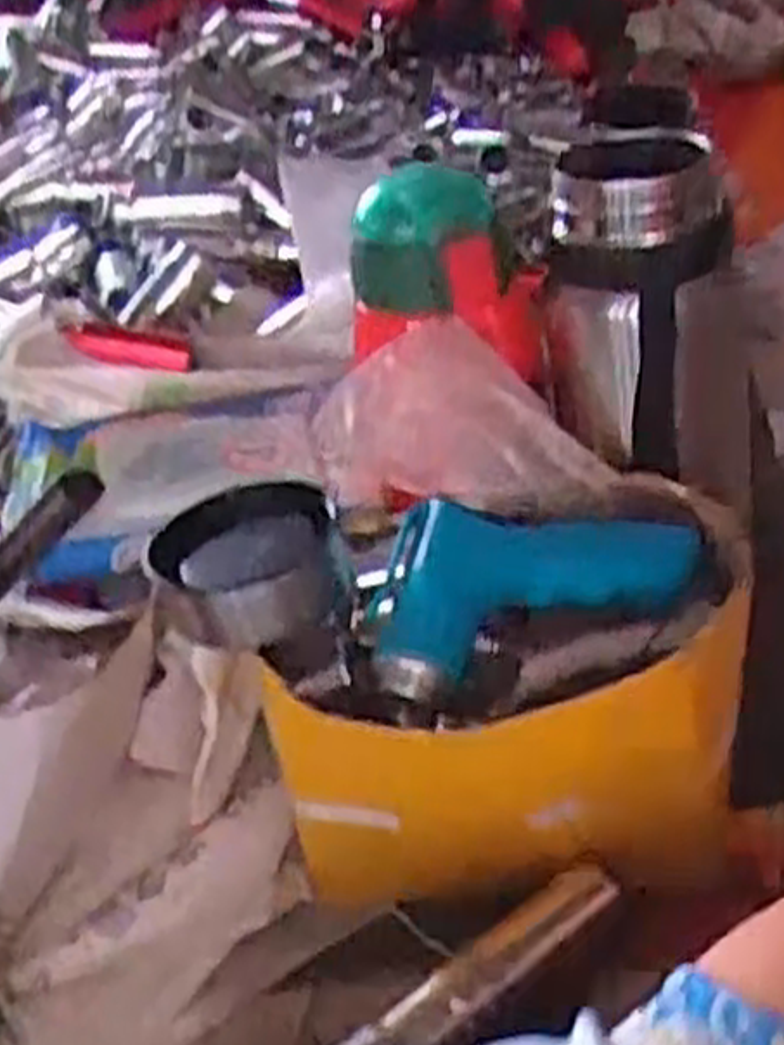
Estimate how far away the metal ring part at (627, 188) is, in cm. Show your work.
Opposite edges: (551, 191), (726, 192)
Physical span ≈ 6.8 cm
Apparent span = √((726 − 551)² + (192 − 191)²) = 175 px
Focal length ≈ 1360 px
Distance from the camera = focal length × physical span / apparent span = 1360 × 6.8 / 175 = 52.8 cm
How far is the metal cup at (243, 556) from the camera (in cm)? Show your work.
Opposite edges: (145, 570), (339, 570)
Physical span ≈ 6.9 cm
Apparent span = 339 − 145 = 194 px
Distance from the camera = focal length × physical span / apparent span = 1360 × 6.9 / 194 = 48.4 cm
